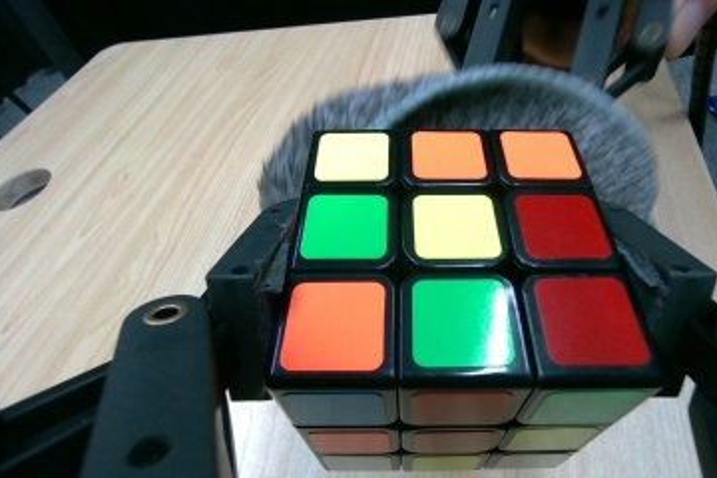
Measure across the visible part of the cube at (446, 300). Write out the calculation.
Actual span ≈ 6.0 cm
Edges: (273, 300), (632, 300)
Apparent span = 632 − 273 = 359 px
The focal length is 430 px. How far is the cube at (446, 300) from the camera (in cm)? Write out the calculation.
Depth = focal length × actual span / apparent span = 430 × 6.0 / 359 = 7.2 cm
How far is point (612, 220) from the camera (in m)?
0.090
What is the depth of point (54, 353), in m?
0.247
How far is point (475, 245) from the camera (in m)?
0.078
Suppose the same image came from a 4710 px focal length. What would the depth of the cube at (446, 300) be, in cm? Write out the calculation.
Depth = focal length × actual span / apparent span = 4710 × 6.0 / 359 = 78.7 cm
